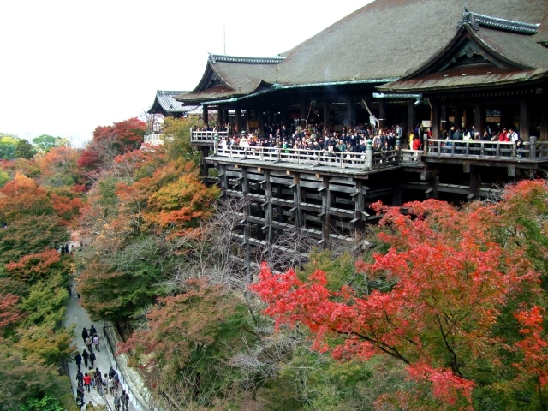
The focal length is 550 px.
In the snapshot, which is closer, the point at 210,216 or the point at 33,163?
the point at 210,216

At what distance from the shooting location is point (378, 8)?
104ft

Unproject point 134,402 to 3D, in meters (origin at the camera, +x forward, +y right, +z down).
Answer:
(22.67, -5.79, 8.16)

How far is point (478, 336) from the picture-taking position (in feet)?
30.6

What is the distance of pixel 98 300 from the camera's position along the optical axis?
86.3 feet

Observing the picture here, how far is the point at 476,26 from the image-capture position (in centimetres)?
1881

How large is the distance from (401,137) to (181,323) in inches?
469

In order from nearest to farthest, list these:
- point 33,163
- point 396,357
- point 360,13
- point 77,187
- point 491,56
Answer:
point 396,357 → point 491,56 → point 360,13 → point 77,187 → point 33,163

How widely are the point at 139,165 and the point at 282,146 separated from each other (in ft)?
42.8

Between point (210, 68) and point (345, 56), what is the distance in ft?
26.8

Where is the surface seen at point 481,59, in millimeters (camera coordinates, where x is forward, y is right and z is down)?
(18875, 7143, -5022)

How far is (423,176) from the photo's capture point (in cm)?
2097

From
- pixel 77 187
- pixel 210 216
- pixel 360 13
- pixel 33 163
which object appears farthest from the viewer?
pixel 33 163

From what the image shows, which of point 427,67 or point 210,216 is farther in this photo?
point 210,216

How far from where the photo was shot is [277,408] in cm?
1504

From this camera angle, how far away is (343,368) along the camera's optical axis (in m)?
13.2

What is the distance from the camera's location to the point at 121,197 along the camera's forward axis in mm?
29562

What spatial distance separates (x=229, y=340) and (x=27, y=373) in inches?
302

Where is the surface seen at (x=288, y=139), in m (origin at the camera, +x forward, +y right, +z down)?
(28.39, 0.73, -3.39)

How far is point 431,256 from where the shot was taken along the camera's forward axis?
376 inches

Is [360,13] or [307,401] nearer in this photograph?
[307,401]

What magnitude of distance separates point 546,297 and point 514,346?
1191mm

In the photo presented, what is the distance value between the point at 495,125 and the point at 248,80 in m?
14.4
